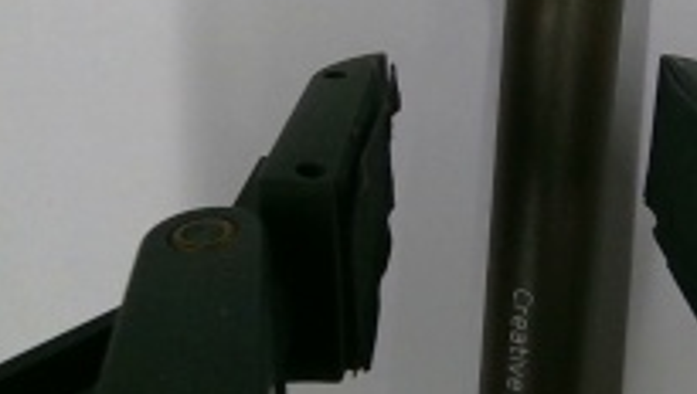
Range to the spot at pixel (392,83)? I'd estimate 5.3 inches.
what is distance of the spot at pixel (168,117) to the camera Depth: 6.3 inches.
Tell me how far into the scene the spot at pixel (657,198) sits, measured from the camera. Depth: 4.1 inches.
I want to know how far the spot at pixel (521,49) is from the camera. The spot at pixel (521,49) sits about 4.4 inches away.
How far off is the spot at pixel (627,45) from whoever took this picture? The depth is 4.7 inches.
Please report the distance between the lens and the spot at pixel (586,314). Its depth is about 4.8 inches.
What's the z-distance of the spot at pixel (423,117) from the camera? Roughly 5.4 inches.
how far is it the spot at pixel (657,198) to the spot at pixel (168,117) My estimate is 3.9 inches.
